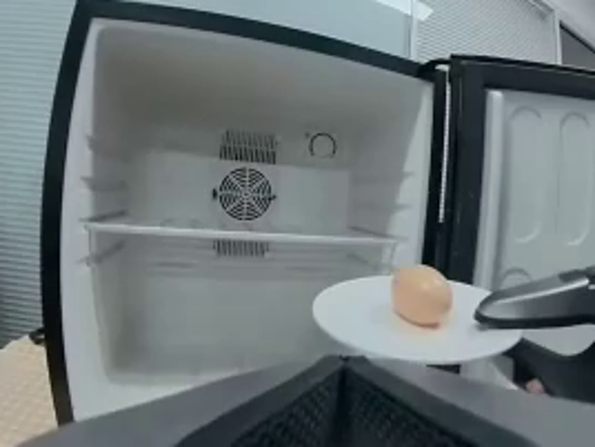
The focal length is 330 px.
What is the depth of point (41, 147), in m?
0.81
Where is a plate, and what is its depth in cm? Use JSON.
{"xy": [356, 314], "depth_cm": 22.3}
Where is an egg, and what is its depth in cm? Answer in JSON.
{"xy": [420, 290], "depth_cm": 22.2}
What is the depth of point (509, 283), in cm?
33.9
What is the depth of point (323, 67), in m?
0.37
